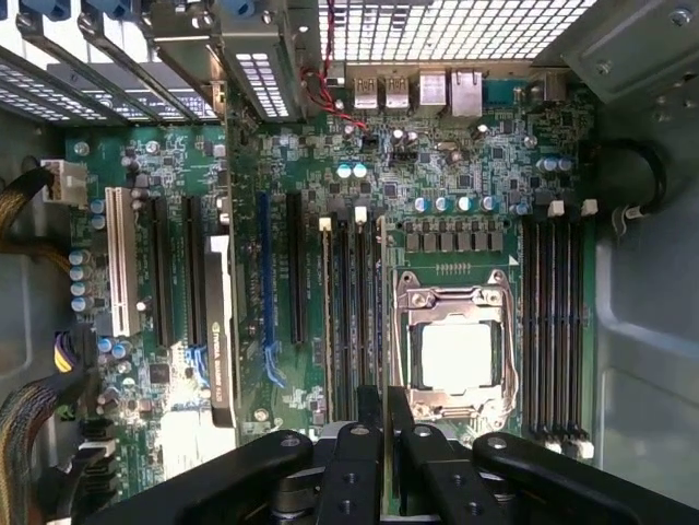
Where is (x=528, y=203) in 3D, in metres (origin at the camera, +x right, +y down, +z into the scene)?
(0.111, -0.039, 0.265)

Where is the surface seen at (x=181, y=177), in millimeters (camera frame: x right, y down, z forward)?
(-100, -54, 257)

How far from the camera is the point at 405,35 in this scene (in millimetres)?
193

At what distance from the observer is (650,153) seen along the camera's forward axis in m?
0.216

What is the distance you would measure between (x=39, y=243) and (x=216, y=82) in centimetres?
14.0

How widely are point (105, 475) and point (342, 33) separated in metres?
0.281

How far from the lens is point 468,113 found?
0.232 meters

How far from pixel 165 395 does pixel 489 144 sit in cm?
25.3

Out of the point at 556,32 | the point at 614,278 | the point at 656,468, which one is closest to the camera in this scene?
the point at 556,32

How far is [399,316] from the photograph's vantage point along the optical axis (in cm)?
26.4

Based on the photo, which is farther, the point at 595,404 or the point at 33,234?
the point at 595,404

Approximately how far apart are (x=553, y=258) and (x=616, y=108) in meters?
0.092

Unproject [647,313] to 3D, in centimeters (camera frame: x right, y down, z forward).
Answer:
(16.2, 2.5, 23.1)

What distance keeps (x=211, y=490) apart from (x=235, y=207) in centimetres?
13.4

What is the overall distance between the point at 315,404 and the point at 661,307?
200mm

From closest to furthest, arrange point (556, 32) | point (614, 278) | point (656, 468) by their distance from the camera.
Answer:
point (556, 32), point (656, 468), point (614, 278)

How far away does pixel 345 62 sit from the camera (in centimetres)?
22.1

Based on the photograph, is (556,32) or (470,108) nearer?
(556,32)

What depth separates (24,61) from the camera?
0.541 ft

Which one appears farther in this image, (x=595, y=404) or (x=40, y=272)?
(x=595, y=404)

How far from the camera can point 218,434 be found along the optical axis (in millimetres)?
261

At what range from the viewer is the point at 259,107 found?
0.225 m

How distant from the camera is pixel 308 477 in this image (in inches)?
3.78
